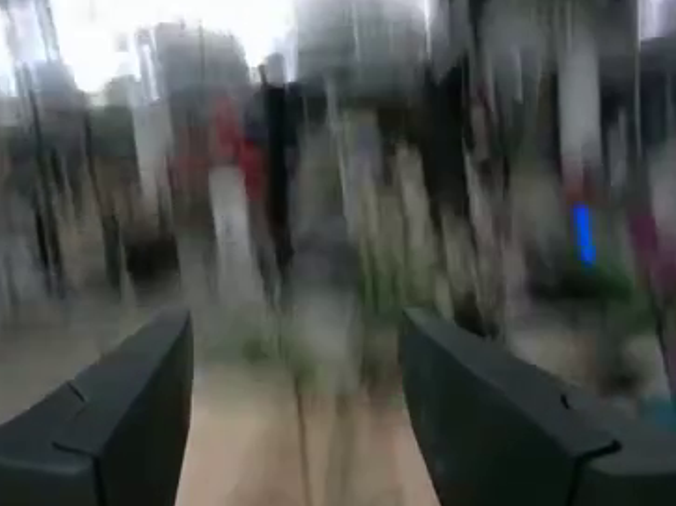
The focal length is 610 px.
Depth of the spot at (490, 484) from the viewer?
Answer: Approximately 8.0 cm.
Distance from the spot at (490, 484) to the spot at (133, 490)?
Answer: Approximately 4.4 cm.
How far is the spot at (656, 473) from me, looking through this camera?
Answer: Approximately 5.7 cm.
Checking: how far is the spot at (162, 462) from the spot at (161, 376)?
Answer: Approximately 1.3 cm.
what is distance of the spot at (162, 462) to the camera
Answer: Approximately 8.1 cm.
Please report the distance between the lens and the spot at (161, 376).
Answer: Approximately 7.7 cm.
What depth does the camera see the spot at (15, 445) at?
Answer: Approximately 5.8 cm.
